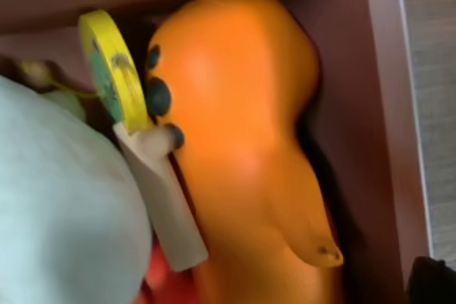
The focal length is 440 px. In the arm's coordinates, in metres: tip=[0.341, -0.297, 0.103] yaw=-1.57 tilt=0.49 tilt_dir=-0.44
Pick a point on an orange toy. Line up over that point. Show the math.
Orange toy: at (233, 67)
Spot straight below the gripper: (155, 212)
Error right in the picture ≈ 0.024 m
Error up in the picture ≈ 0.052 m
Picture right, in the arm's axes = (cos(yaw), sin(yaw)) = (cos(-1.57), sin(-1.57)) = (0.001, -1.000)
Picture up, in the arm's axes = (-sin(yaw), cos(yaw)) = (1.000, 0.001)
Move = error right * picture right + error up * picture up = 0.024 * (0.001, -1.000) + 0.052 * (1.000, 0.001) = (0.052, -0.024) m
Goal = tip + move = (0.341, -0.297) + (0.052, -0.024) = (0.393, -0.321) m
Distance to move = sqrt(0.052^2 + (-0.024)^2) = 0.057 m
Lined up already (within 0.02 m)? 0.057 >= 0.02, so no
